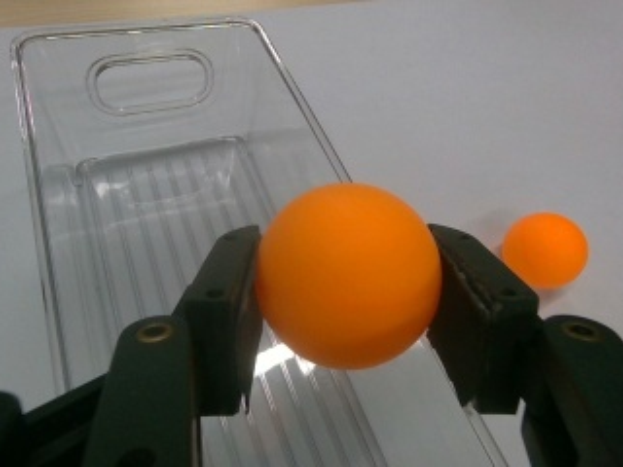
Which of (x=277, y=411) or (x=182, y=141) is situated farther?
(x=182, y=141)

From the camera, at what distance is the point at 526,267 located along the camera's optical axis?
21.4 cm

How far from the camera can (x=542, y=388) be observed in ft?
0.217

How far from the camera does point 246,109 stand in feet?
0.847

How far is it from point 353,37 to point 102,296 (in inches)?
9.96

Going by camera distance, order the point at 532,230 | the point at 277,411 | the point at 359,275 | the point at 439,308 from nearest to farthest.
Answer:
1. the point at 359,275
2. the point at 439,308
3. the point at 277,411
4. the point at 532,230

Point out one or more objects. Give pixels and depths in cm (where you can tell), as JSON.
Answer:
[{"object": "orange ball", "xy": [347, 273], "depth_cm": 6.5}, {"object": "clear plastic tray", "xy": [73, 242]}]

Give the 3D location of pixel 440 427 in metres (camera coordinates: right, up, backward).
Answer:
(0.056, -0.085, -0.185)

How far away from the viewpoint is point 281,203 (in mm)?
229

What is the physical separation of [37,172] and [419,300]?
0.121m

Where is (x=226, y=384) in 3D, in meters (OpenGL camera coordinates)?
(-0.015, -0.026, -0.073)

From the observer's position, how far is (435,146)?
27.6cm

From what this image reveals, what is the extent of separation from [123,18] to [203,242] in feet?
0.594

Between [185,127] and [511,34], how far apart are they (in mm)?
299

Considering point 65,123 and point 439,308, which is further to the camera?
point 65,123

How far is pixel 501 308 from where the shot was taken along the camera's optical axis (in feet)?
0.223

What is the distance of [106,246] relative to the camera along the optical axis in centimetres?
19.6

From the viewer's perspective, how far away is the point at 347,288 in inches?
2.61
